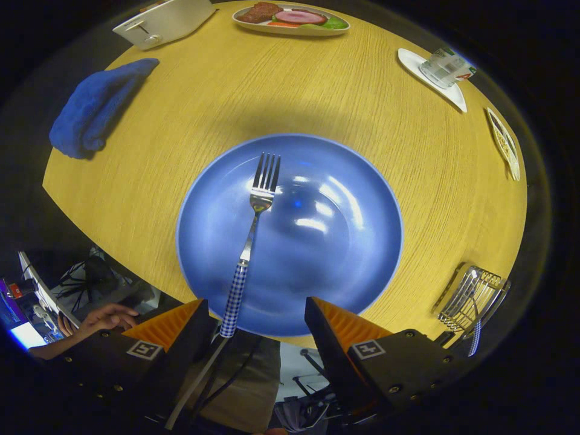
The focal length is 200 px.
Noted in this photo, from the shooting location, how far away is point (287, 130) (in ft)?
0.59

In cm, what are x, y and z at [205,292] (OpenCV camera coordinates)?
(-7.9, 8.2, 16.5)

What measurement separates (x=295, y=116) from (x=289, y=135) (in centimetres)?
4.9

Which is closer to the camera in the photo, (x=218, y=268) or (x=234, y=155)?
(x=234, y=155)

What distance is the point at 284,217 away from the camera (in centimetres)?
18.3

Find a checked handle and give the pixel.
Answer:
[475,338]

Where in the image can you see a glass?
[440, 69]

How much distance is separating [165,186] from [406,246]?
281mm

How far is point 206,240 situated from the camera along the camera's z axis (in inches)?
7.00

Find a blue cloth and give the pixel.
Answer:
(96, 109)

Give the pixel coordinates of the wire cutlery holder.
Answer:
[471, 295]

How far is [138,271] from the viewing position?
0.661ft

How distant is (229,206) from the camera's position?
178mm

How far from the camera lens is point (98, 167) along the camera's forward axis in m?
0.19

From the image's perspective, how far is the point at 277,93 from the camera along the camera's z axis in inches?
6.87

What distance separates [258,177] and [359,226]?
106 millimetres

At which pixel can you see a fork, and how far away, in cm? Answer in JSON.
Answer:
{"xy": [257, 205], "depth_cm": 17.4}

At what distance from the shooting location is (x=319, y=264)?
0.19 meters

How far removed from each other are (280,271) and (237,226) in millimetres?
65

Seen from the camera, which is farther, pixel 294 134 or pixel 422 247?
pixel 422 247

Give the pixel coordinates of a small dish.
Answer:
(504, 144)

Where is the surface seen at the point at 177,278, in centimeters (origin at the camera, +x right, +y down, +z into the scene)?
(-13.3, 8.5, 20.0)
